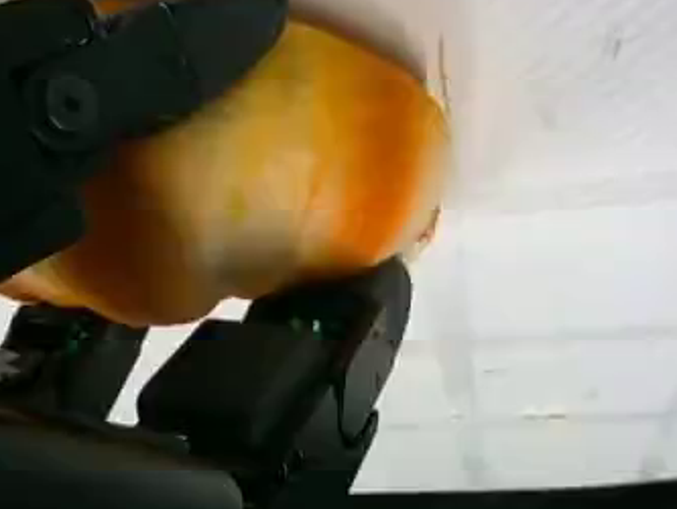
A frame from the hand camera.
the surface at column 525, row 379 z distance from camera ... 0.30 m
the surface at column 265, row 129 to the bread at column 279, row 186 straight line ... 0.01 m
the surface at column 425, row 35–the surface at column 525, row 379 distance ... 0.18 m
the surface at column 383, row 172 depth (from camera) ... 0.14 m
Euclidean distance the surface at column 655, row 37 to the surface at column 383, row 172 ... 0.06 m
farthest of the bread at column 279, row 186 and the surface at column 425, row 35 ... the surface at column 425, row 35
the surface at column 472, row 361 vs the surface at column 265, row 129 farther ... the surface at column 472, row 361
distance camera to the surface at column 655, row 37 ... 0.15 m
